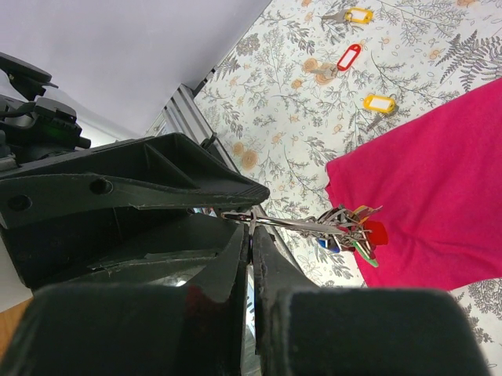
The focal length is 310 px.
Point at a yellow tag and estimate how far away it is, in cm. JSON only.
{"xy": [379, 103], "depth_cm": 45.2}
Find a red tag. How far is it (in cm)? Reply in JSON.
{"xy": [345, 56], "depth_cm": 50.5}
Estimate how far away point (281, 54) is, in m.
0.591
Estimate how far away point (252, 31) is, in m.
0.653
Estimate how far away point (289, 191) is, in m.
0.517
